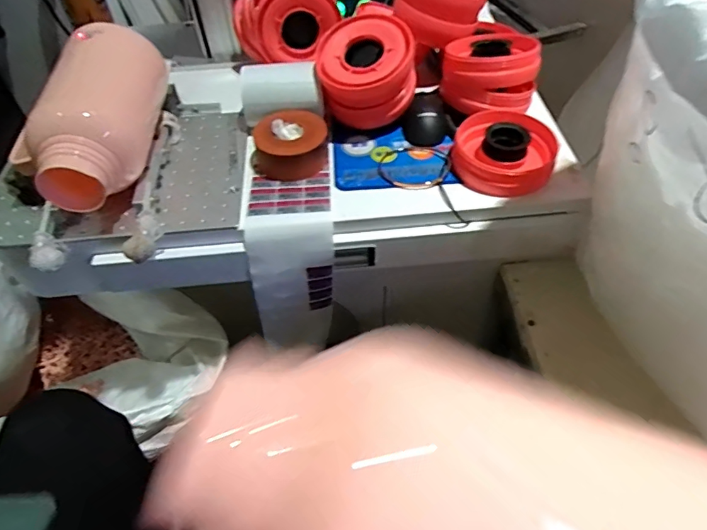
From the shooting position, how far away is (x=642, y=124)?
0.394m

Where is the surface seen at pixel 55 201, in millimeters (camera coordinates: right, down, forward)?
(-322, -69, 523)

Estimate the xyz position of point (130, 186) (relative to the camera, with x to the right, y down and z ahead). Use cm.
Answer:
(-26.4, -9.3, 57.2)

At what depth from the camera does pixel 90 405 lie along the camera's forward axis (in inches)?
23.52

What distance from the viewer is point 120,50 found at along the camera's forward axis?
55.4cm

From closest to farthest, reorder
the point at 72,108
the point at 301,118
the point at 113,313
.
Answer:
the point at 72,108 < the point at 301,118 < the point at 113,313

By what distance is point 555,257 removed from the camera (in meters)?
0.657

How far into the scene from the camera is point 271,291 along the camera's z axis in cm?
63.5

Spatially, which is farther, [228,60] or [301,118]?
[228,60]

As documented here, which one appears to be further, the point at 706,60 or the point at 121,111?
the point at 121,111

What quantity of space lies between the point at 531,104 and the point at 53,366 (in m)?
1.028

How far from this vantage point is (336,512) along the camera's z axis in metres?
0.185

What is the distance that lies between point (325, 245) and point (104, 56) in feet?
1.074

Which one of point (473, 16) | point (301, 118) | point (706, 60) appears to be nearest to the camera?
point (706, 60)

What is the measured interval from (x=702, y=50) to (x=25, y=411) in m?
0.703

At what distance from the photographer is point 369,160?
0.643 m

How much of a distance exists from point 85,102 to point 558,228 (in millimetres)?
572

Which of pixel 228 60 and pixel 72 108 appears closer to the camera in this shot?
pixel 72 108

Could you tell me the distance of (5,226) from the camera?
574mm

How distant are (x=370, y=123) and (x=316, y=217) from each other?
16.7 centimetres

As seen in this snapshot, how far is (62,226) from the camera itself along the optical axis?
0.564m

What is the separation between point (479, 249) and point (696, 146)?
31.3 centimetres

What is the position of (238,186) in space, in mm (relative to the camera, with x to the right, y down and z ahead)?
(-147, -101, 623)
